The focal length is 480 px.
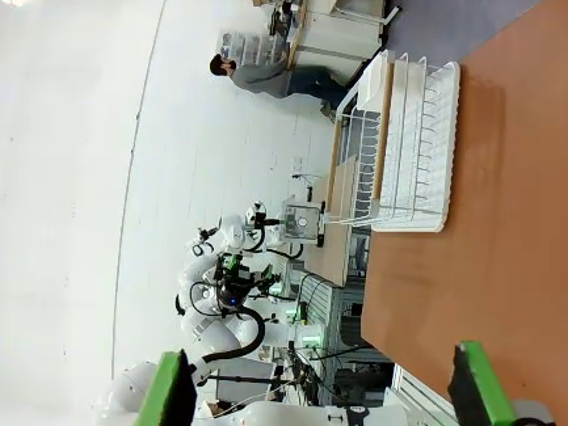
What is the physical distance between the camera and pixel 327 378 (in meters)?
2.038

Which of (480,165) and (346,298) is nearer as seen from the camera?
(480,165)

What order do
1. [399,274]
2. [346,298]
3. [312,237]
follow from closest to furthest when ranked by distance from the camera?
[399,274], [346,298], [312,237]

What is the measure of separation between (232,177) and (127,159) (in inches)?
50.10

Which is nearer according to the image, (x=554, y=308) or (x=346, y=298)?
(x=554, y=308)

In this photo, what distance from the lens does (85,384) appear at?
4988mm

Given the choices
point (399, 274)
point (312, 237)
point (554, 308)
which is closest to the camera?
point (554, 308)

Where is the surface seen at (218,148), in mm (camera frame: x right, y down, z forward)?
(-790, -769, 5620)

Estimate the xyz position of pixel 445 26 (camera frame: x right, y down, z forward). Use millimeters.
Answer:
(1212, -1455, 3324)

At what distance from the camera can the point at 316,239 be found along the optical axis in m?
2.642

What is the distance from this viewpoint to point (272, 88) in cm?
545.5

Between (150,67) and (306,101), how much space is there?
1.989 m

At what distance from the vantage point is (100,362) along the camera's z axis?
5.062m

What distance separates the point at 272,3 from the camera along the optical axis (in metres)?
5.313

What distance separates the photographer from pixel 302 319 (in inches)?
106.79

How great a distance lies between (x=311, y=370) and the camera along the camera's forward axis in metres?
2.169

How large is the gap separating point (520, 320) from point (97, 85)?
566.1 centimetres

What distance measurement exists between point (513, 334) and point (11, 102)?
5941mm

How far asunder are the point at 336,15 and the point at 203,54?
5.917 feet

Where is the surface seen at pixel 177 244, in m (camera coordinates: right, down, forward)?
(-1.247, 0.358, 5.460)

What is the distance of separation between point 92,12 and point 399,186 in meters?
5.636

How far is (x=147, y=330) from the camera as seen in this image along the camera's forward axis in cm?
526.9

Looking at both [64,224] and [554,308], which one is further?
[64,224]
